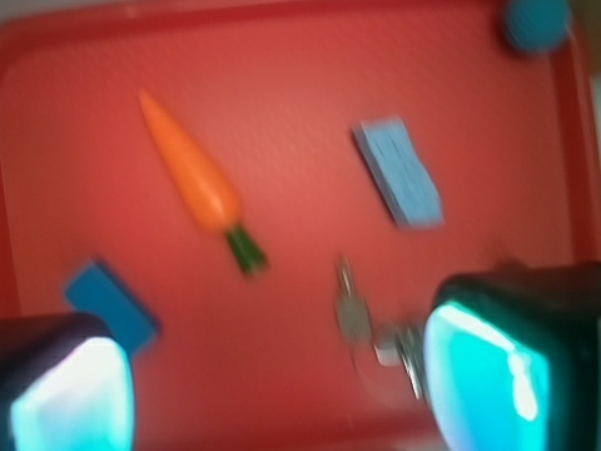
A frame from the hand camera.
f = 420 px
[request] Hey, how wide's the carrot @ (193, 174)?
[reply] 28 millimeters
[request] Can u tell how long the carrot @ (193, 174) is
[reply] 129 millimeters
